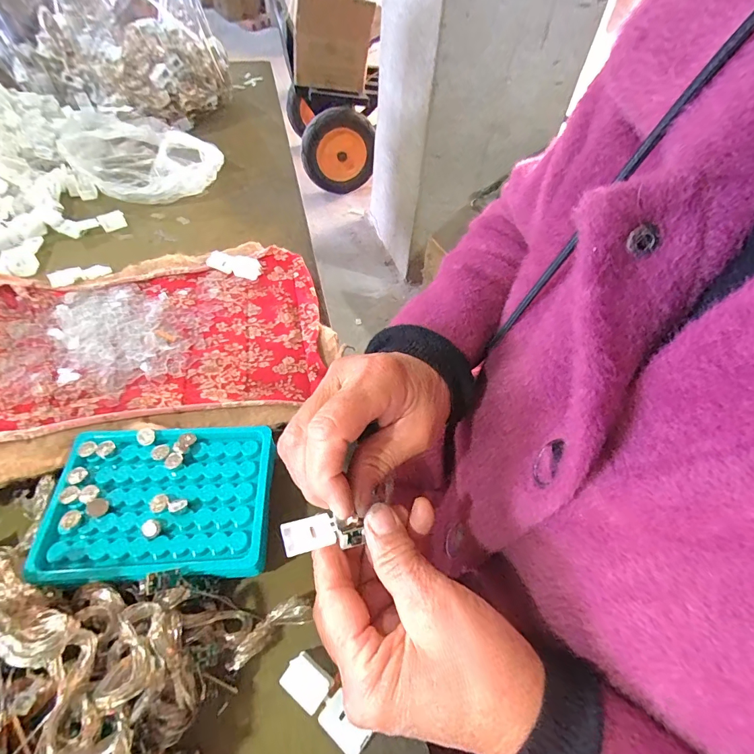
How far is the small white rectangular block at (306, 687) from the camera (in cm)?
22.7
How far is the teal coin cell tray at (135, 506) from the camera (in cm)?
26.7
